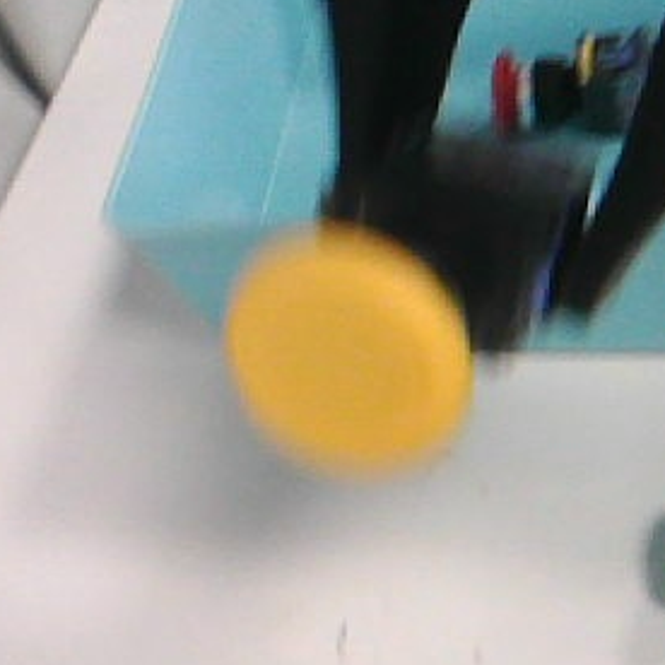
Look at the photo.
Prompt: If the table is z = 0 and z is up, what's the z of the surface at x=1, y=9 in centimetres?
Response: It's 5cm up.

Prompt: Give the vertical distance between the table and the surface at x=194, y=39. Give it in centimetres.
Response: Its height is 8cm.

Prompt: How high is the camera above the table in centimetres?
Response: It's 39cm up.

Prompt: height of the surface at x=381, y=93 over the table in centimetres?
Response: Its height is 25cm.

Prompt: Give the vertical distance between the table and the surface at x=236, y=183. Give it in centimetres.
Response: It's 3cm up.

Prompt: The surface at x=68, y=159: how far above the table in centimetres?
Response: Its height is 0cm.

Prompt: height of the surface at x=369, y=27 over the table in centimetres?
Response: Its height is 26cm.

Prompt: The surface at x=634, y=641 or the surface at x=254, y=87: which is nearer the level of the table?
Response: It's the surface at x=634, y=641.

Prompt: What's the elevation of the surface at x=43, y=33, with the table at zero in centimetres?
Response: It's 2cm up.

